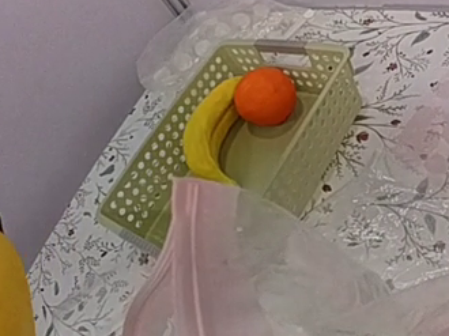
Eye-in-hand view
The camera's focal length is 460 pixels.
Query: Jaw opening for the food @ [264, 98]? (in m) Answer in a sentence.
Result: To grasp the food @ [264, 98], the gripper must open about 0.075 m.
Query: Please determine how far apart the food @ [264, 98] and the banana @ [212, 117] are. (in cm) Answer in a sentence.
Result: The actual distance between the food @ [264, 98] and the banana @ [212, 117] is close to 7.0 cm.
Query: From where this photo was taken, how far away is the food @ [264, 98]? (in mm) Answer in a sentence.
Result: The estimated depth of the food @ [264, 98] from the camera is 536 mm.
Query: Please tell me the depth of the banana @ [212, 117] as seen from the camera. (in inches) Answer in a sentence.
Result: The distance between the lens and the banana @ [212, 117] is 22.1 in.
